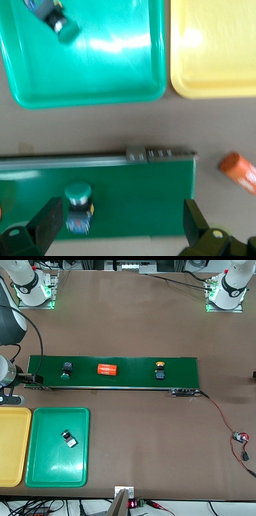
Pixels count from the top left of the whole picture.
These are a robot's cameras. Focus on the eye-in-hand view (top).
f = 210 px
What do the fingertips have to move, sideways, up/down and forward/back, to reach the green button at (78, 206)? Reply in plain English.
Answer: The fingertips will meet the green button at (78, 206) after a gripper-frame move of 8 centimetres to the left, 8 centimetres down and 16 centimetres forward.
